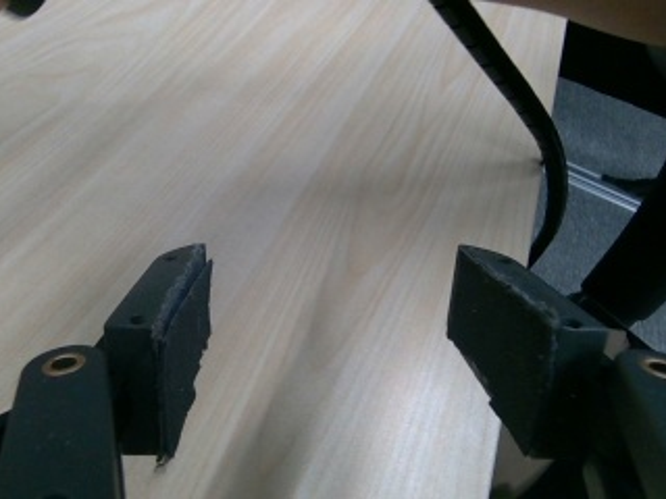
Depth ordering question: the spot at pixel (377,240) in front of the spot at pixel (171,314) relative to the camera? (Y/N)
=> N
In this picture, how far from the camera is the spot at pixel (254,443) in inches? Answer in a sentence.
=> I'd say 5.6 inches.
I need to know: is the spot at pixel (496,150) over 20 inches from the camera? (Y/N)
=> N
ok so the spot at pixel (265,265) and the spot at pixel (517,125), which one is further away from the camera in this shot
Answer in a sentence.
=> The spot at pixel (517,125) is more distant.
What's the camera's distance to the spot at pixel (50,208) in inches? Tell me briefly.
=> 6.7 inches.
